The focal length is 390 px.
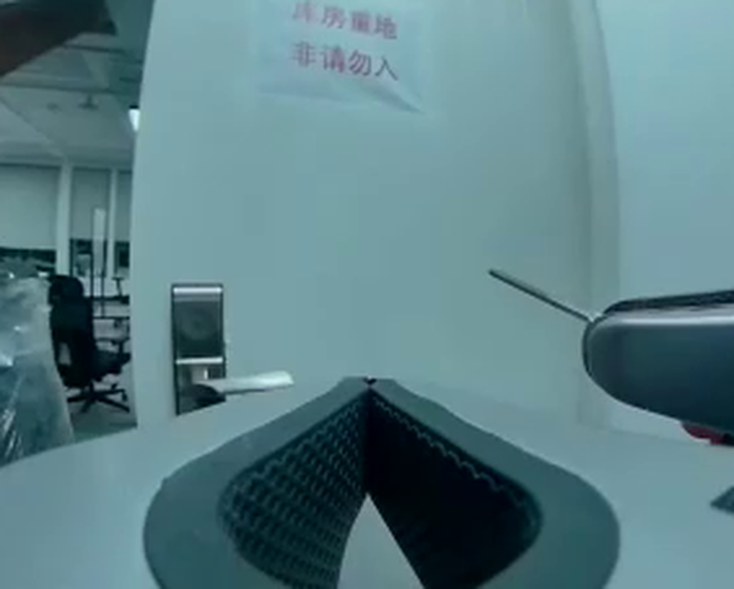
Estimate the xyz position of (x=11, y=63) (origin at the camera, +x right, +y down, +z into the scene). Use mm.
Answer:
(-934, -535, 679)

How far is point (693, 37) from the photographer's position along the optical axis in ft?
1.650

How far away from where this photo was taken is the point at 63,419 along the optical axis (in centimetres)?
114.2

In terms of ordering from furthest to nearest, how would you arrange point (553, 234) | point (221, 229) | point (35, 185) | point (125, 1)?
1. point (35, 185)
2. point (125, 1)
3. point (553, 234)
4. point (221, 229)

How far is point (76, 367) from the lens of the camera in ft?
8.445

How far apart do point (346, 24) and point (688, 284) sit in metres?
0.779

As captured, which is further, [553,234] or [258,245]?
[553,234]

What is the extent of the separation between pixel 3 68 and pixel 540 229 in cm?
132.7

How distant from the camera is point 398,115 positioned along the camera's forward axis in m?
0.589

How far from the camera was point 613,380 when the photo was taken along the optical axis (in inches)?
4.25

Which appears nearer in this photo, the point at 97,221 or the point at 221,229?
the point at 221,229

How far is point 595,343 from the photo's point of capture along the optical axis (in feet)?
0.369

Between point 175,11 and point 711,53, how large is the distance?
0.926 metres

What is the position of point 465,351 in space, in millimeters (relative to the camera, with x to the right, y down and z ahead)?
(174, 105, 706)

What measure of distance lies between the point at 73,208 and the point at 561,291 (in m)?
4.736

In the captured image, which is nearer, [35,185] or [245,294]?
[245,294]

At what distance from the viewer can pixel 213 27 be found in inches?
18.00

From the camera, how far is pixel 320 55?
1.720ft

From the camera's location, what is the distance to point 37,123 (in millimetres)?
3000

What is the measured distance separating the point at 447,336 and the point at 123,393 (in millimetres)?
3162

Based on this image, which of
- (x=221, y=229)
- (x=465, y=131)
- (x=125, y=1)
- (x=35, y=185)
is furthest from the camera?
(x=35, y=185)

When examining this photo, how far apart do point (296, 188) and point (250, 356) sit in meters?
0.254

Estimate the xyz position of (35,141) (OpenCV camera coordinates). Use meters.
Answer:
(-3.611, -1.444, 3.236)
